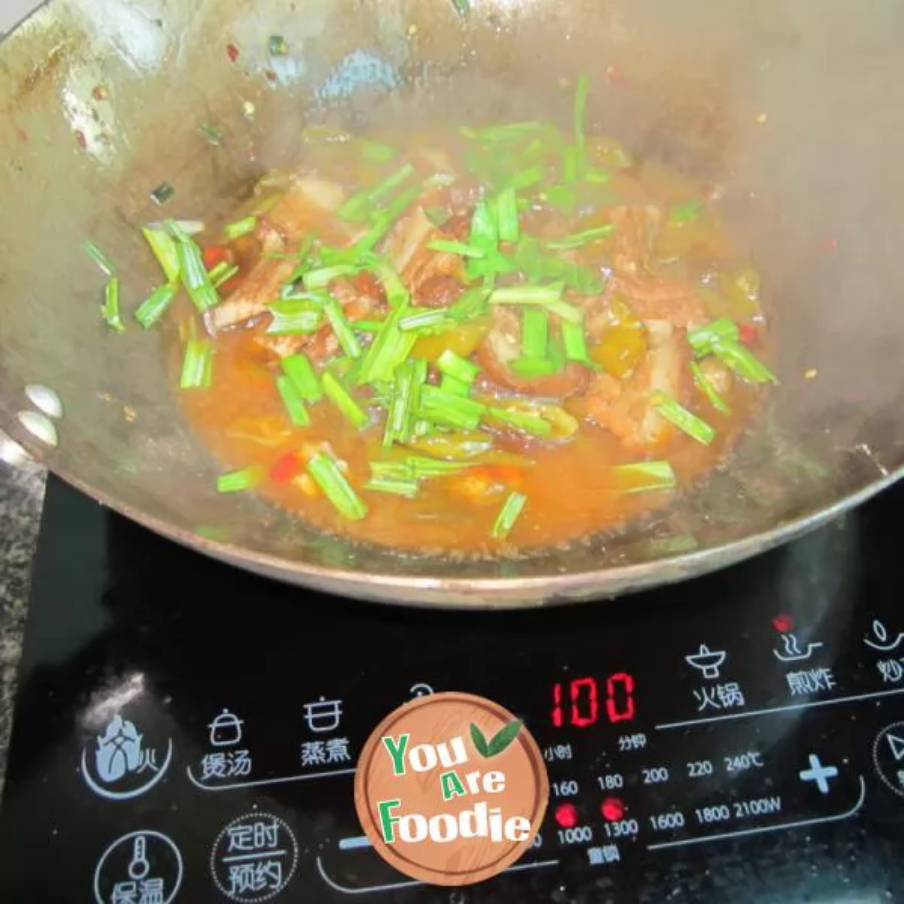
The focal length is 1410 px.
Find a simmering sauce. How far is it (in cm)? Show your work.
Pixel: (472, 341)
Endpoints: (174, 350), (761, 327)
Span in the image = √((761 - 174)² + (350 - 327)²) = 587 px
Physical span ≈ 19.9 cm
Depth = focal length · physical span / span in the image = 1410 · 19.9 / 587 = 47.8 cm
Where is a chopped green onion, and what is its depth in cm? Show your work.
Pixel: (580, 124)
Endpoints: (579, 178), (582, 76)
Span in the image = √((582 - 579)² + (178 - 76)²) = 102 px
Physical span ≈ 3.8 cm
Depth = focal length · physical span / span in the image = 1410 · 3.8 / 102 = 52.5 cm
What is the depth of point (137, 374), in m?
0.457
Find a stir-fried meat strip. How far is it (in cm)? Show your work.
Pixel: (291, 231)
Endpoints: (223, 329), (332, 183)
Span in the image = √((332 - 223)² + (329 - 183)²) = 182 px
Physical span ≈ 6.5 cm
Depth = focal length · physical span / span in the image = 1410 · 6.5 / 182 = 50.4 cm
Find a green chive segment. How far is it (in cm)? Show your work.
Pixel: (336, 487)
Endpoints: (314, 457), (360, 519)
Span in the image = √((360 - 314)² + (519 - 457)²) = 77 px
Physical span ≈ 2.4 cm
Depth = focal length · physical span / span in the image = 1410 · 2.4 / 77 = 43.9 cm
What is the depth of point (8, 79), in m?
0.435
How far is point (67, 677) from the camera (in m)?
0.413
